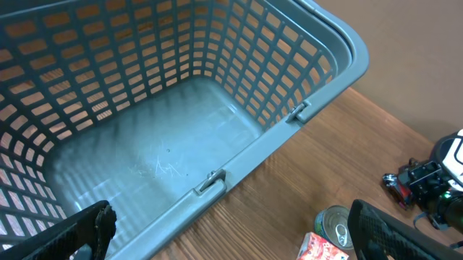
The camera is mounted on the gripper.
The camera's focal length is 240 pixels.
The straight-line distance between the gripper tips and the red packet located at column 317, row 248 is 36.6 cm.
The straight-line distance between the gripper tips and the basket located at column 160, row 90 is 42.4 cm.
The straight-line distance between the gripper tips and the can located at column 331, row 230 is 38.8 cm.
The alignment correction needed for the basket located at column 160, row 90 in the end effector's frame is 14.6 cm left and 6.5 cm down.
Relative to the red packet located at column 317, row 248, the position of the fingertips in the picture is higher.
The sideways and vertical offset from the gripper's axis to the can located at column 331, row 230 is 17.6 cm right and 26.6 cm down.
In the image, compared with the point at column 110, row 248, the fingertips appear higher.
